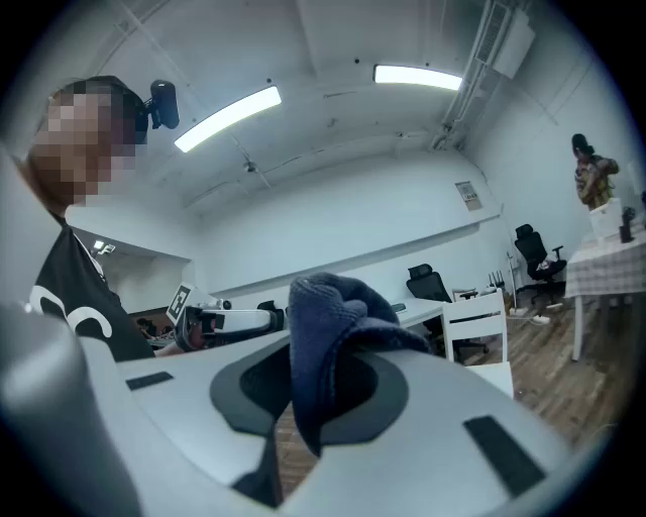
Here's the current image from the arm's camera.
ok so point x=248, y=227 and point x=406, y=253, which one is further away from the camera in this shot -> Point x=248, y=227.
Is point x=314, y=203 nearer than 400 cm to the camera or not? -> Yes.
Report the depth value at point x=292, y=198. No need to be exact. -> ~234 cm.
